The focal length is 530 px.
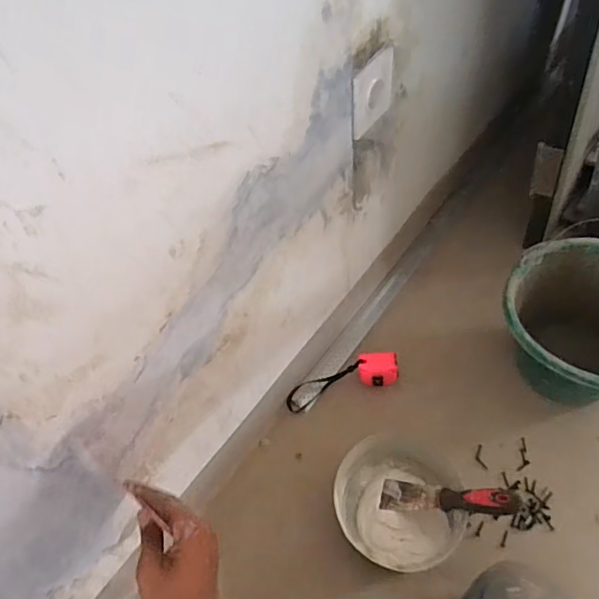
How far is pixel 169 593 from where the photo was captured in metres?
0.450

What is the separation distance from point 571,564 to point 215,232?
692 mm

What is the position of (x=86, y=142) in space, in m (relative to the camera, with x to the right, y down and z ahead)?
(-0.149, -0.110, 0.370)

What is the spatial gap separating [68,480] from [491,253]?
927 mm

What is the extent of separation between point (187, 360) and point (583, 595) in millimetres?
647

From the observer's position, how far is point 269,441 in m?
0.898

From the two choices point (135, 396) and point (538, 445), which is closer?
point (135, 396)

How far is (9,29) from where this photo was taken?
0.300 m

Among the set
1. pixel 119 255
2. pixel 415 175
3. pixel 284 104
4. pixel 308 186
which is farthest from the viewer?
pixel 415 175

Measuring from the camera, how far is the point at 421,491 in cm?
77.8

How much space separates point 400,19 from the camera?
2.191 ft

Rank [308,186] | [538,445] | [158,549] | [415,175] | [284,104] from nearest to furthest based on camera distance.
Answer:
[158,549] < [284,104] < [308,186] < [538,445] < [415,175]

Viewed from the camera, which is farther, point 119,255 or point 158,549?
point 158,549

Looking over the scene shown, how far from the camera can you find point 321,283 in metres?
0.807

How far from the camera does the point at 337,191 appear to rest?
730mm

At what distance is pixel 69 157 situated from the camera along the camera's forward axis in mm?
365

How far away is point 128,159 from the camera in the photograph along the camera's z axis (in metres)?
0.406

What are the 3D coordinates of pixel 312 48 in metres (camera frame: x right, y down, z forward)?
(0.014, -0.257, 0.541)

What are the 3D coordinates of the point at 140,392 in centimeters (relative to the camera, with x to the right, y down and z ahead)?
(-16.8, 9.8, 55.9)

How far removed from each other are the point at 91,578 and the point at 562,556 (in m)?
0.648

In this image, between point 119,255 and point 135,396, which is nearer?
point 119,255

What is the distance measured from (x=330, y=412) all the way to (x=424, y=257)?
0.416m

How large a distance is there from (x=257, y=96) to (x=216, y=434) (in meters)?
0.474
